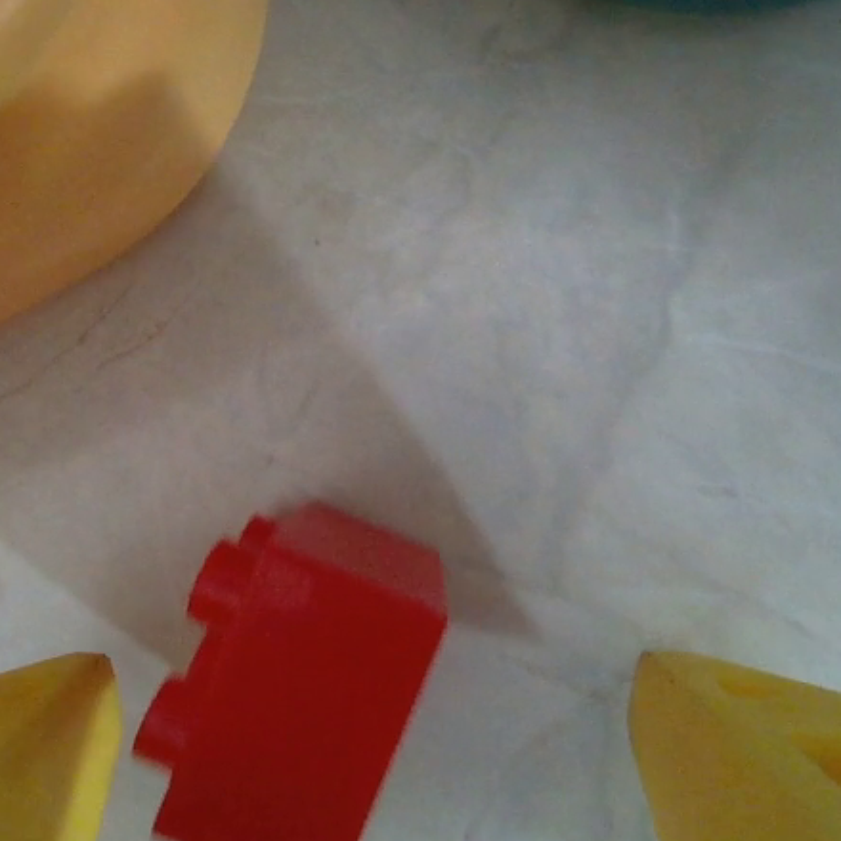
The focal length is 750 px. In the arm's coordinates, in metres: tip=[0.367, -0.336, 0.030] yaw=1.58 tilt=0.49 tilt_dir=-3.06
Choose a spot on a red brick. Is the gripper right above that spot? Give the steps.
Red brick: pixel (301, 685)
Going straight down, the gripper lands at: (373, 693)
Gap right in the picture: about -0.006 m
Gap up in the picture: about 0.008 m
Picture right, in the arm's axes = (cos(yaw), sin(yaw)) = (cos(1.58), sin(1.58)) = (-0.009, 1.000)
Picture up, in the arm's axes = (-sin(yaw), cos(yaw)) = (-1.000, -0.009)
Move = gap right * picture right + gap up * picture up = -0.006 * (-0.009, 1.000) + 0.008 * (-1.000, -0.009) = (-0.008, -0.006) m
Target = tip + move = (0.367, -0.336) + (-0.008, -0.006) = (0.359, -0.342) m
Distance to move = sqrt((-0.008)^2 + (-0.006)^2) = 0.010 m
Lined up (within 0.02 m)? 0.010 < 0.02, so yes
